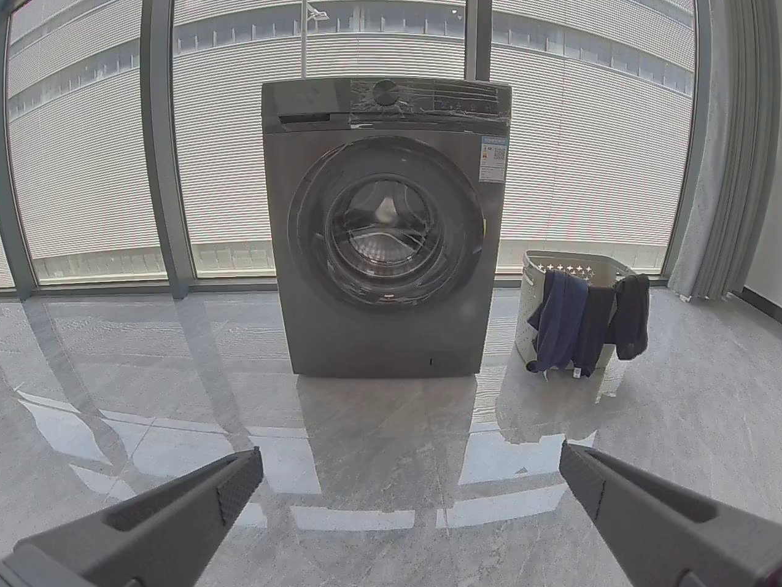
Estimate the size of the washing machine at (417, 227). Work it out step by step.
Actual size ≈ 57.4 cm
Endpoints: (270, 227), (499, 227)
Size in the image = 499 - 270 = 229 px
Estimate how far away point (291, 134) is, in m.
0.663
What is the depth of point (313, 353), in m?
0.914
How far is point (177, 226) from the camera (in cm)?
137.8
